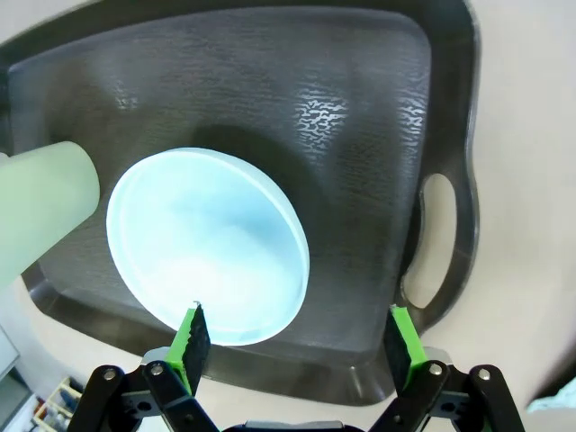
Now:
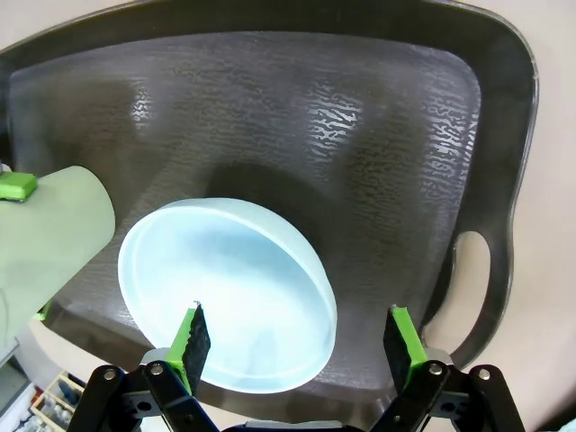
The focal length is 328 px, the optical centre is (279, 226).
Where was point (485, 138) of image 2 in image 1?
[436, 85]
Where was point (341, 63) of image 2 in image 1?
[301, 29]
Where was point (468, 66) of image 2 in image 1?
[416, 23]
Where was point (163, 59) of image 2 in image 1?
[147, 40]
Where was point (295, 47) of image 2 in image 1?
[261, 19]
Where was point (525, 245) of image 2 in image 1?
[490, 187]
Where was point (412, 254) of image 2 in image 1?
[380, 201]
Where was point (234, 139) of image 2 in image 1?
[211, 104]
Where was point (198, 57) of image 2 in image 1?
[178, 35]
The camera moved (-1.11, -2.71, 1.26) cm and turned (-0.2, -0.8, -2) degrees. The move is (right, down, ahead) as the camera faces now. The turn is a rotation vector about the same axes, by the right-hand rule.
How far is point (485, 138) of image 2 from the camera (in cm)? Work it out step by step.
In image 1: (436, 85)
Lens distortion: too large to triangulate
Depth ≈ 12.4 cm
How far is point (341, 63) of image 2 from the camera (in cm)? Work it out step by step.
In image 1: (301, 29)
Lens distortion: too large to triangulate
Depth ≈ 13.5 cm
